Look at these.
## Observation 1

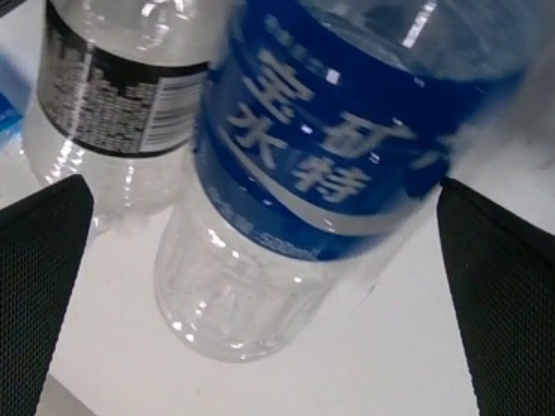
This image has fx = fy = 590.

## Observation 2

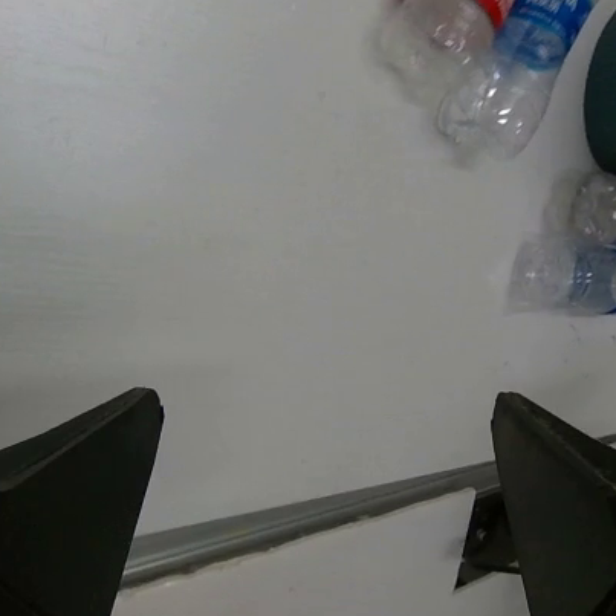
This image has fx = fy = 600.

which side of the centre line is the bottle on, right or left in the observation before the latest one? right
